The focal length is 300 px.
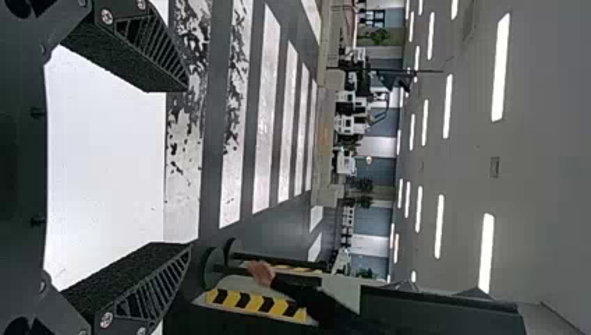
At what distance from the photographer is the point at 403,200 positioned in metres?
11.346

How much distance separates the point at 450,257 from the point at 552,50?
3.593 m

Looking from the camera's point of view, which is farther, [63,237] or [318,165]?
[318,165]

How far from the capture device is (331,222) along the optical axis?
1079.0cm

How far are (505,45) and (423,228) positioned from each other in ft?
16.266

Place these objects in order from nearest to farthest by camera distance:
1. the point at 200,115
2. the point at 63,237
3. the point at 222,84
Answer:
the point at 63,237, the point at 200,115, the point at 222,84

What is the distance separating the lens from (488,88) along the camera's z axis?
4025mm

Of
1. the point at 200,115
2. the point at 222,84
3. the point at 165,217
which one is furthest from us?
the point at 222,84

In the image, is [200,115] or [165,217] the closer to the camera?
[165,217]

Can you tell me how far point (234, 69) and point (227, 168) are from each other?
0.849 m

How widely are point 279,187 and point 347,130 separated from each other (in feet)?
18.294

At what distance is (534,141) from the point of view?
2837mm

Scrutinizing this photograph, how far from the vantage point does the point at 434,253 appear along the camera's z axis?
6297 millimetres

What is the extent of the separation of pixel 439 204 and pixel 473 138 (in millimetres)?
1935

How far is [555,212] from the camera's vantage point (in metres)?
2.451

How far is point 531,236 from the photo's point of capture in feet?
9.038

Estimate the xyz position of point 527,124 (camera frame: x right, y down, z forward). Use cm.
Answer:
(225.1, -40.9, 297.2)

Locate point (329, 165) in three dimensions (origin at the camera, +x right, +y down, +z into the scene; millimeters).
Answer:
(702, -19, 7272)

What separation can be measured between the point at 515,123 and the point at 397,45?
1104.0 centimetres

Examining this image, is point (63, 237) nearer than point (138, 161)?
Yes

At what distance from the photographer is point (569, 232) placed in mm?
2272

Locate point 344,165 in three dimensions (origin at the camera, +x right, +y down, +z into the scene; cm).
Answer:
(135.9, -2.4, 923.7)

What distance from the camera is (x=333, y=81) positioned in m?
6.637
